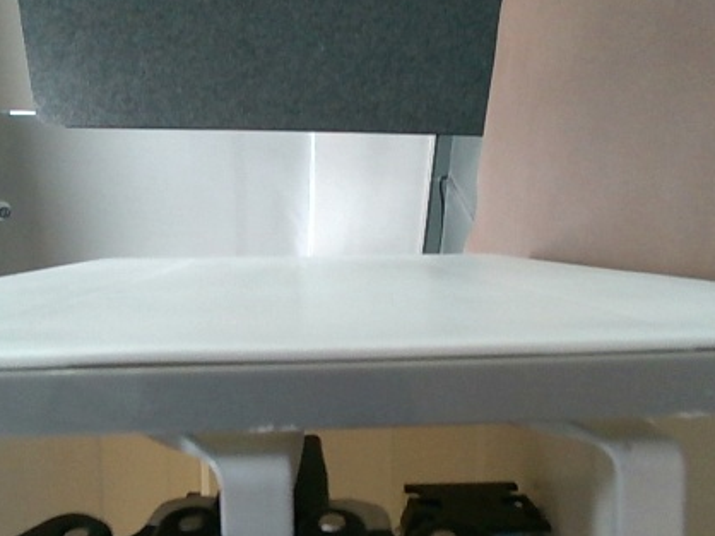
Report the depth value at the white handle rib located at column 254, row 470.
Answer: About 4.4 in
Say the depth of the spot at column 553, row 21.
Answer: About 16.2 in
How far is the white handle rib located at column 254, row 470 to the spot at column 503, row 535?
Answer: About 3.4 in
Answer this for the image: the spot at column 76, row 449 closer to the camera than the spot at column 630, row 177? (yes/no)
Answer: Yes
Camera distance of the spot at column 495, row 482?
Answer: About 7.4 in
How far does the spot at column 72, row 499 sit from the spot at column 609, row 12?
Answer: About 12.8 in
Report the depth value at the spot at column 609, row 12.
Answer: About 13.3 in
